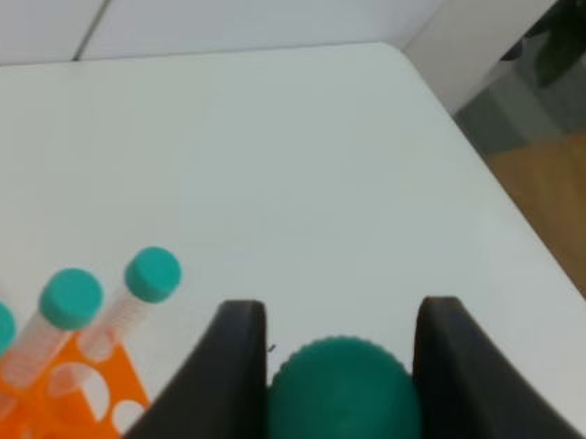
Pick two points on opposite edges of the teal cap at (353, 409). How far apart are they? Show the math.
Physical span ≈ 2.0 cm
Edge pixels: (268, 409), (420, 409)
Span in the image = 420 − 268 = 152 px
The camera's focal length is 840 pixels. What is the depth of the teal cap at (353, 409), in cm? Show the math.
Depth = focal length × physical span ÷ span in the image = 840 × 2.0 ÷ 152 = 11.1 cm
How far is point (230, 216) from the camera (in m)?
0.522
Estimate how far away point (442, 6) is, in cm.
79.1
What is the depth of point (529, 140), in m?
2.593
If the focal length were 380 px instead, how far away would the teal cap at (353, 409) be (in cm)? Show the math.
Depth = focal length × physical span ÷ span in the image = 380 × 2.0 ÷ 152 = 5.0 cm
